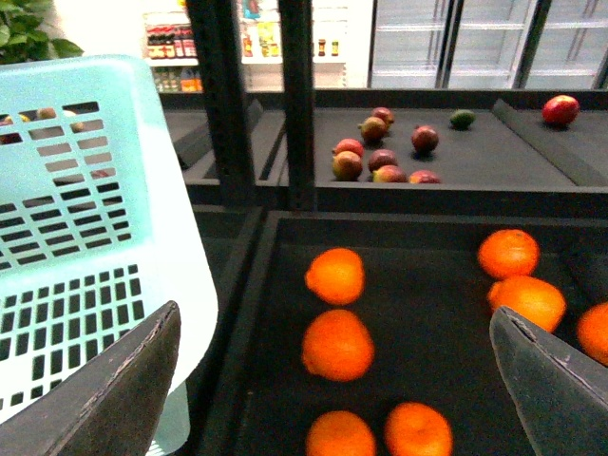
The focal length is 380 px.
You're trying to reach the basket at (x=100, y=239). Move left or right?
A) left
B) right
A
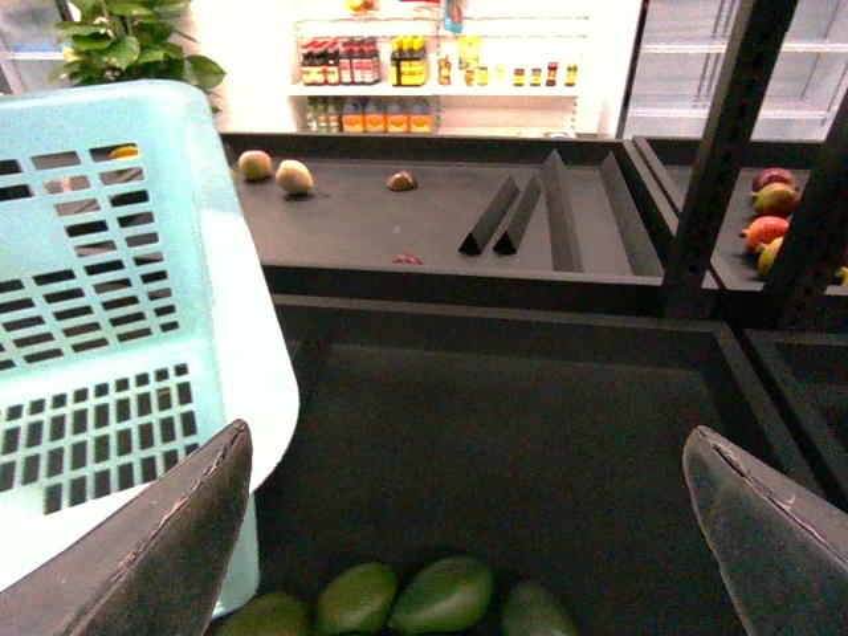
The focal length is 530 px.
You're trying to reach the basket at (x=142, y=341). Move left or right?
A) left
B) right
A
